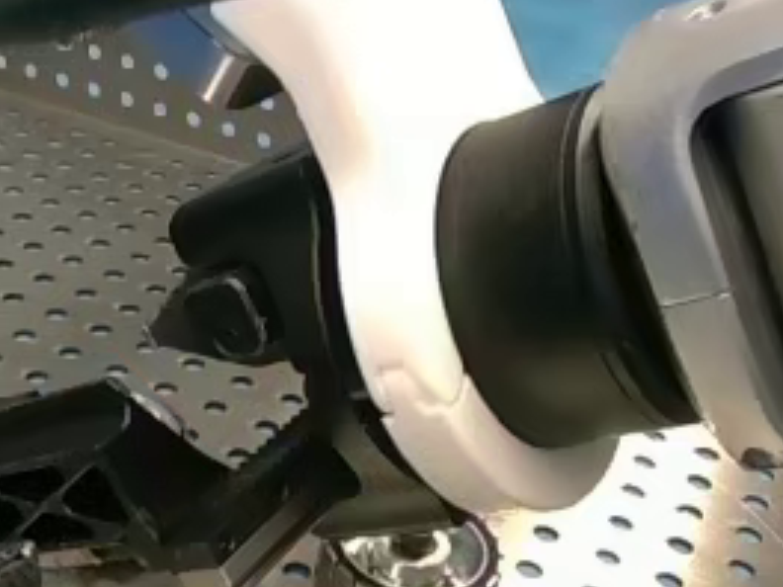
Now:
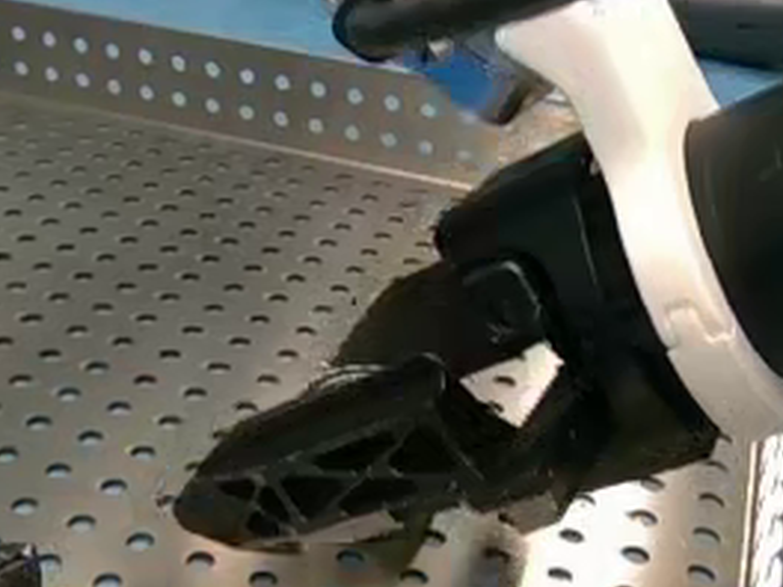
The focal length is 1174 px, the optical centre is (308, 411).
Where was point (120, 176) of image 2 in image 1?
[155, 211]
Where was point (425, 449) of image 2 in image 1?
moved
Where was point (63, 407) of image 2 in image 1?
hidden
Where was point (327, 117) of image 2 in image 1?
hidden
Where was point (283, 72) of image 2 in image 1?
hidden
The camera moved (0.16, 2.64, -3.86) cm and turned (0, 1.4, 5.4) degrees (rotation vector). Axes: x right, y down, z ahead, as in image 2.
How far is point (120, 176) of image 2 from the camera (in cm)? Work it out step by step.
In image 1: (155, 211)
Lens distortion: small
Corrected for the turn = (155, 211) rotated by (0, -1.4, -5.4) degrees = (108, 227)
Disparity in y = 227 - 176 = 51 px
Pixels from centre = 227 - 411 = -184 px
Depth = (focal length × move down - pixels from centre × move ahead) / disparity = (1174 × 2.64 - (-184) × (-3.86)) / 51 = (3099.36 - 710.24) / 51 = 2389.12 / 51 = 46.8 cm
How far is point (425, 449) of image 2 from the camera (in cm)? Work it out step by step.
In image 1: it moved, so can't triangulate
Depth by eye ≈ 23.2 cm
